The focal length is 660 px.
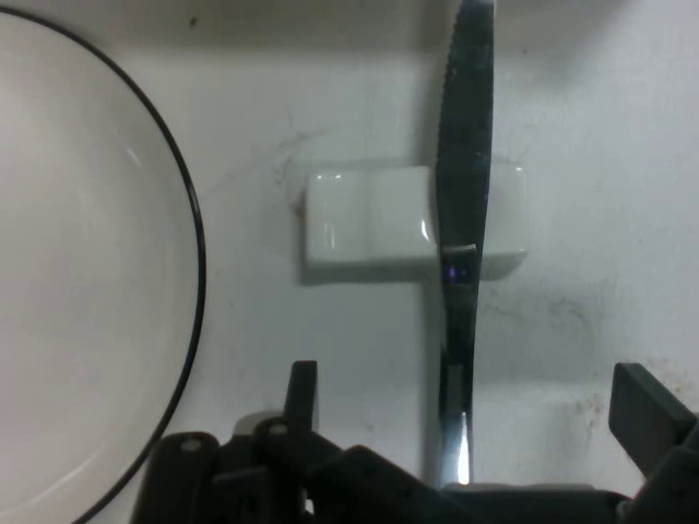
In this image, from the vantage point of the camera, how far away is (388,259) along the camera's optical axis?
21.8 centimetres

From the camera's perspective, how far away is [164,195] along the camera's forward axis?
0.224 m

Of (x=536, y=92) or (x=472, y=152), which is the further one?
(x=536, y=92)

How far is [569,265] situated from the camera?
0.232 metres

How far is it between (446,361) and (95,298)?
0.122 metres

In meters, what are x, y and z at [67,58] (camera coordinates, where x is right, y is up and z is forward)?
(-0.094, 0.068, 0.222)

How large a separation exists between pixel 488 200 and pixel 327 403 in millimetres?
88

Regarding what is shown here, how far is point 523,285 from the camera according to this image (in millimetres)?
231

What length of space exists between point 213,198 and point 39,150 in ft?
0.203

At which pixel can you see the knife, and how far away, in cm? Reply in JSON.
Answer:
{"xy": [460, 217], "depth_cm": 21.5}

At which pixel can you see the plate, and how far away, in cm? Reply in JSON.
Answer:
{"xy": [87, 273], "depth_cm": 23.0}

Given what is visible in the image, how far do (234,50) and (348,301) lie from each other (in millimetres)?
102

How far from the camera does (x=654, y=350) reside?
0.228 metres

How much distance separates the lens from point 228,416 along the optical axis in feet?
0.748

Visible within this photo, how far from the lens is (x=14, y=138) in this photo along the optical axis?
23.4 cm

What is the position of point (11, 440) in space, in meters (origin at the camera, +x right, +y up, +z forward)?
(-0.113, -0.060, 0.222)

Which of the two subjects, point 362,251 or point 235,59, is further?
point 235,59

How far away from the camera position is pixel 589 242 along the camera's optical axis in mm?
233
